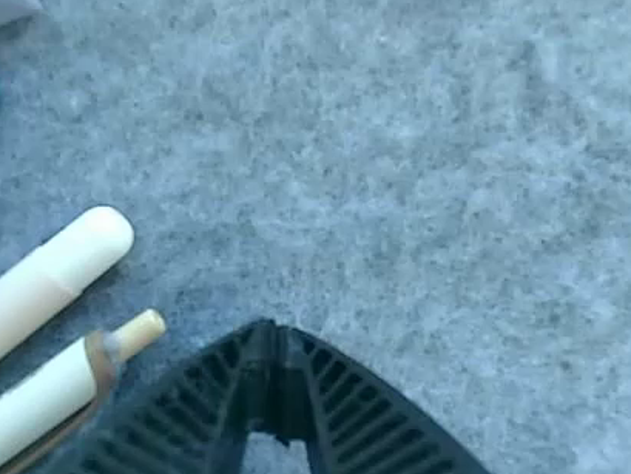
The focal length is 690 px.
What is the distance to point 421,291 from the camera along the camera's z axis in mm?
140

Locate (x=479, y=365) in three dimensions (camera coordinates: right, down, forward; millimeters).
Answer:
(33, 25, 139)

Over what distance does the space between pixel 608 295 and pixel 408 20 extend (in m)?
0.069

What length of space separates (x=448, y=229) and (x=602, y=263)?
0.103 feet

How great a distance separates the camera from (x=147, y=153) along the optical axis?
0.144 m

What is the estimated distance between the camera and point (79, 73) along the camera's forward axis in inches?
5.74

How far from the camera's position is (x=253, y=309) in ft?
0.463

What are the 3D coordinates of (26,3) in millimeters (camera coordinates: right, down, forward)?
(-60, -48, 144)

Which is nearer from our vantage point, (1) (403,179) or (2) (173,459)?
(2) (173,459)

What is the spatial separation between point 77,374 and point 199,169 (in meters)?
0.046

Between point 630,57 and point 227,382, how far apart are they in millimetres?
104

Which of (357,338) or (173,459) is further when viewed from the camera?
(357,338)

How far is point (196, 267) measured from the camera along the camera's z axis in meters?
0.141

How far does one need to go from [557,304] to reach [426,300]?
2.6cm

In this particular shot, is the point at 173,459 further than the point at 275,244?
No

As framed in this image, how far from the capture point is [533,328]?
139 mm

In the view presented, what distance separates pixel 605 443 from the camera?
5.38 inches

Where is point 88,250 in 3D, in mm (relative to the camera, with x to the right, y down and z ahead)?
(-43, 3, 133)

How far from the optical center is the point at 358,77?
0.143 m

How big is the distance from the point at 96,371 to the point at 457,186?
78mm

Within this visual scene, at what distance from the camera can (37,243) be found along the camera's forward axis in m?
0.144
